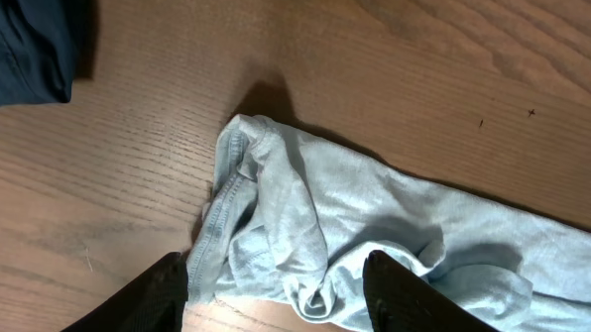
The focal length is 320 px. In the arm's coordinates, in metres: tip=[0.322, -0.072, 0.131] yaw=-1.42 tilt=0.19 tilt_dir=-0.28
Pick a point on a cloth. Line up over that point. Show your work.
Cloth: pixel (311, 206)
Where the gripper would land: (259, 153)
Offset right in the picture ≈ 0.036 m
Offset up in the picture ≈ -0.040 m
Picture right, in the arm's axes = (cos(yaw), sin(yaw)) = (cos(-1.42), sin(-1.42)) = (0.150, -0.989)
Picture up, in the arm's axes = (-sin(yaw), cos(yaw)) = (0.989, 0.150)
Move = offset right * picture right + offset up * picture up = 0.036 * (0.150, -0.989) + (-0.040) * (0.989, 0.150) = (-0.034, -0.042) m
Goal = tip + move = (0.322, -0.072) + (-0.034, -0.042) = (0.288, -0.114) m
Distance to move = sqrt((-0.034)^2 + (-0.042)^2) = 0.054 m
Already lined up (within 0.02 m)? 0.054 >= 0.02, so no
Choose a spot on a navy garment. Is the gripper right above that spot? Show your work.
Navy garment: pixel (21, 11)
Where the gripper would land: (259, 153)
Offset right in the picture ≈ -0.125 m
Offset up in the picture ≈ 0.084 m
Picture right, in the arm's axes = (cos(yaw), sin(yaw)) = (cos(-1.42), sin(-1.42)) = (0.150, -0.989)
Picture up, in the arm's axes = (-sin(yaw), cos(yaw)) = (0.989, 0.150)
Move = offset right * picture right + offset up * picture up = -0.125 * (0.150, -0.989) + 0.084 * (0.989, 0.150) = (0.064, 0.136) m
Goal = tip + move = (0.322, -0.072) + (0.064, 0.136) = (0.386, 0.064) m
Distance to move = sqrt(0.064^2 + 0.136^2) = 0.150 m
Lined up (within 0.02 m)? 0.150 >= 0.02, so no
